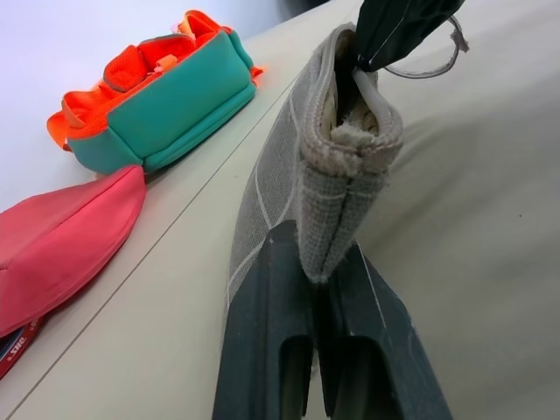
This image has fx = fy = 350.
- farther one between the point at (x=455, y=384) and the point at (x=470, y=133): The point at (x=470, y=133).
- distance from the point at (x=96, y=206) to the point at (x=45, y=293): 0.083 meters.
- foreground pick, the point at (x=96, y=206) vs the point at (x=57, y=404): The point at (x=57, y=404).
